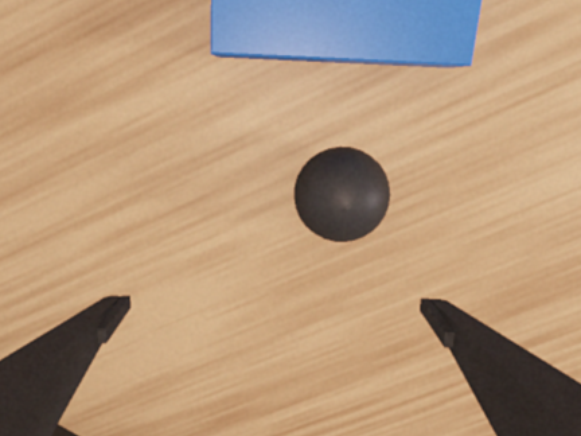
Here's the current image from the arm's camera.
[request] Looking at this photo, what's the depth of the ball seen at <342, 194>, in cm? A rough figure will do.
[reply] 18 centimeters
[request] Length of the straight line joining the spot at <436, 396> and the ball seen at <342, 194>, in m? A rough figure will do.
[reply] 0.14 meters
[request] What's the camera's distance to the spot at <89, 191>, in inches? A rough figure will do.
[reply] 8 inches
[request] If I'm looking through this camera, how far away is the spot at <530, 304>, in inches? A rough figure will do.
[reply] 9 inches
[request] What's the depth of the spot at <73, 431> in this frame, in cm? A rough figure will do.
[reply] 25 centimeters
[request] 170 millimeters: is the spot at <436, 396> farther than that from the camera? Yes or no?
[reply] Yes
